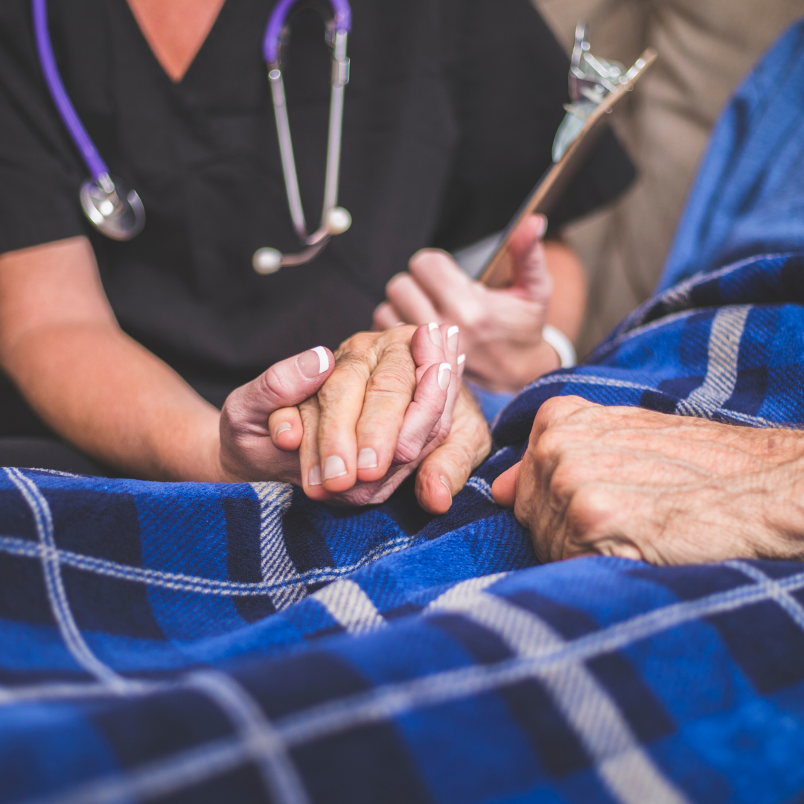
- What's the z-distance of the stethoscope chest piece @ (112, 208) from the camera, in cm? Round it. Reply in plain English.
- The depth of the stethoscope chest piece @ (112, 208) is 48 centimeters.
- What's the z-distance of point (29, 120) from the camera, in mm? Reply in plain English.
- In camera coordinates, point (29, 120) has a depth of 472 millimeters.
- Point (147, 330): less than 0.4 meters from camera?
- No
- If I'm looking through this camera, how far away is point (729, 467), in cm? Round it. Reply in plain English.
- In camera coordinates, point (729, 467) has a depth of 32 centimeters.
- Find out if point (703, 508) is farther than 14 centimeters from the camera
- Yes
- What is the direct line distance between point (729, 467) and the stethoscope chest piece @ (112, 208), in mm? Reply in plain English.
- Point (729, 467) and the stethoscope chest piece @ (112, 208) are 381 millimeters apart.
